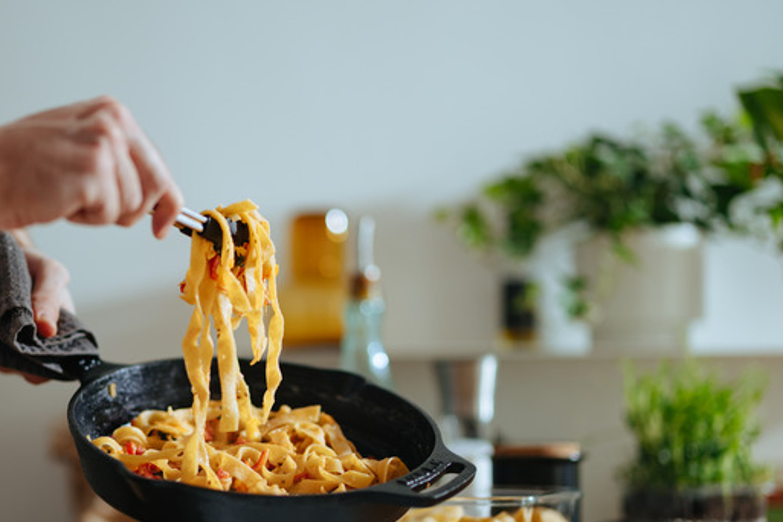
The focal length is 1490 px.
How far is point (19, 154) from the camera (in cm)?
87.7
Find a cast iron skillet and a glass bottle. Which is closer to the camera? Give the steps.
Cast iron skillet: at (246, 510), depth ≈ 91.0 cm
Glass bottle: at (365, 315), depth ≈ 162.8 cm
Comparison: 91.0 < 162.8
Answer: cast iron skillet
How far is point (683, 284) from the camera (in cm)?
166.9
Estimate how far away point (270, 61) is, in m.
1.764
